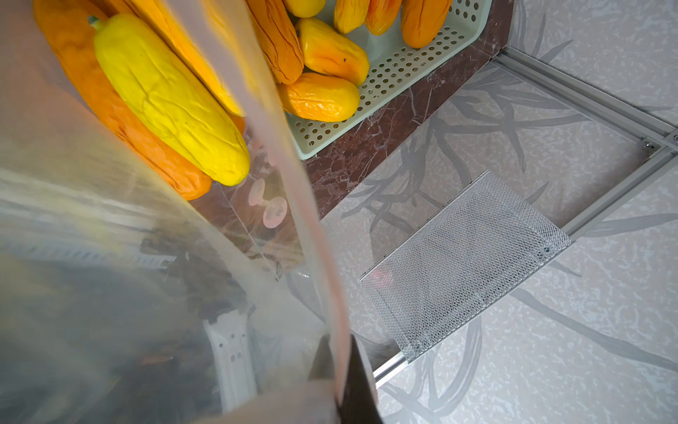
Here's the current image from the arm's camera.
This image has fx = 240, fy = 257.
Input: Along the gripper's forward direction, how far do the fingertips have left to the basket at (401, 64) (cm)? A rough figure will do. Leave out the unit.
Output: 37
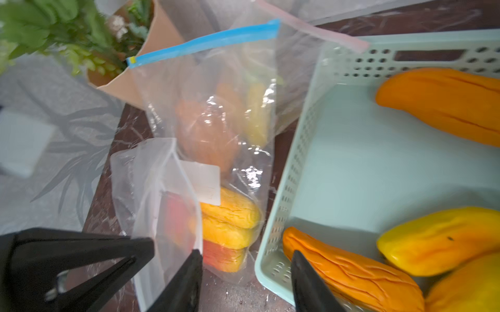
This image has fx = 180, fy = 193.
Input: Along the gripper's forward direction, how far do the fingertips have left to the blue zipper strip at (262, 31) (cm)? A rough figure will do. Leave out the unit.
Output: 12
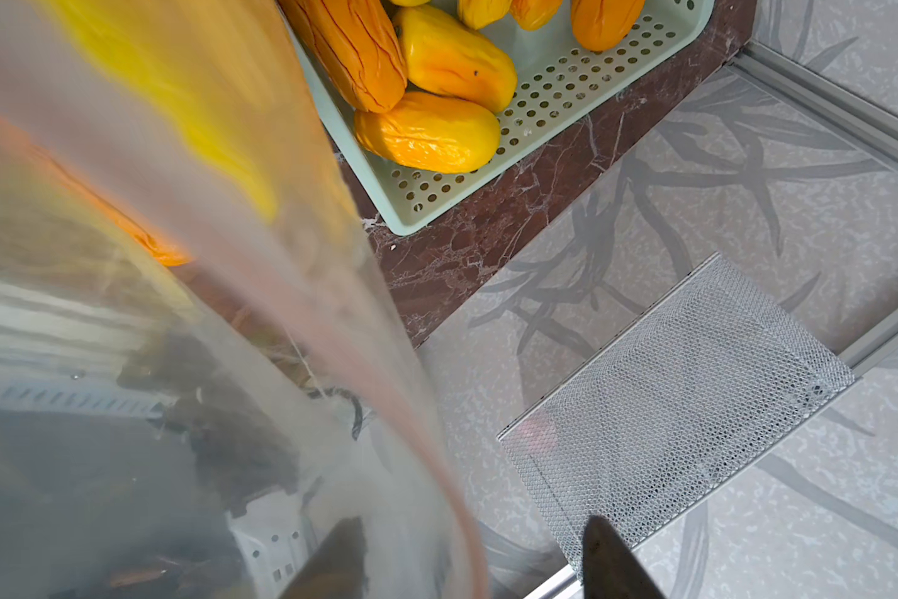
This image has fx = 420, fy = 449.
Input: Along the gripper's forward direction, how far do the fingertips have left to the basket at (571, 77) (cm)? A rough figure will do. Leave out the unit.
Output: 38
